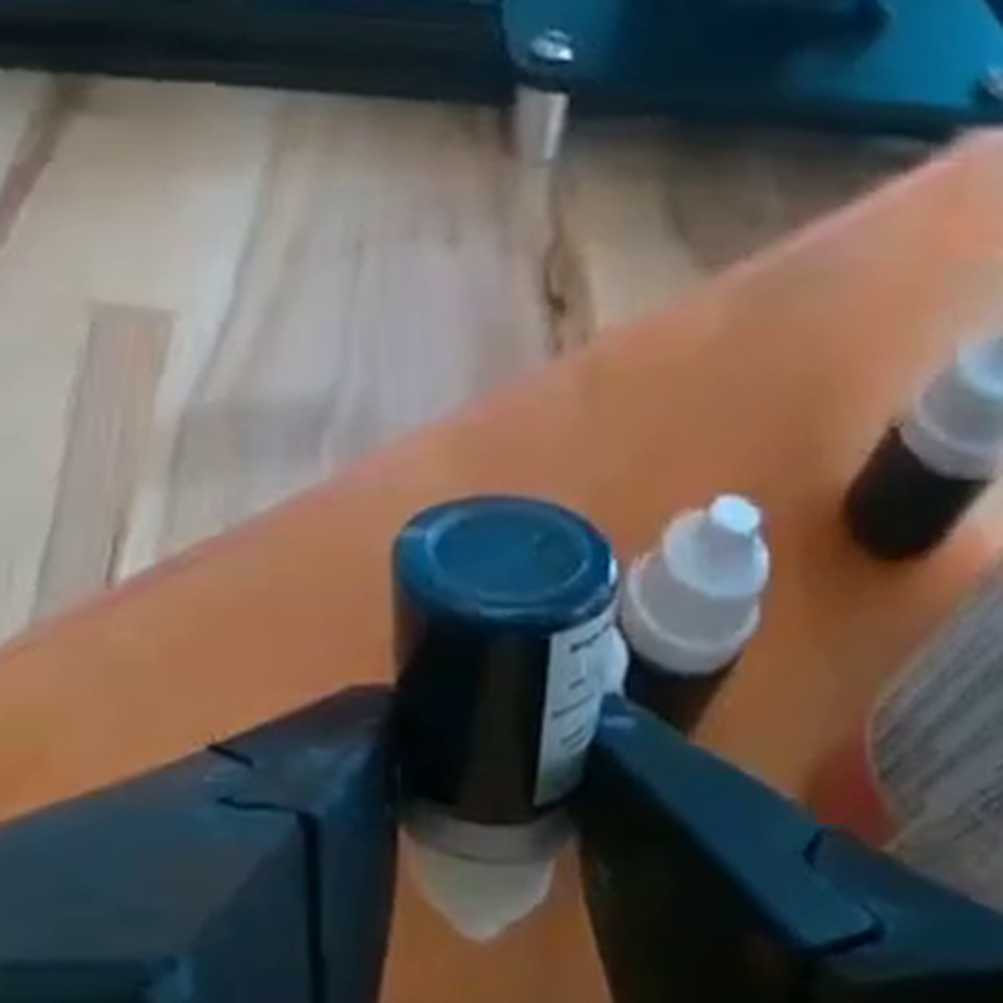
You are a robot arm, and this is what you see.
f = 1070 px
* **the blue-capped food coloring bottle z distance from camera (centimeters):** 8.5
* **the blue-capped food coloring bottle grip opening (centimeters):** 1.8
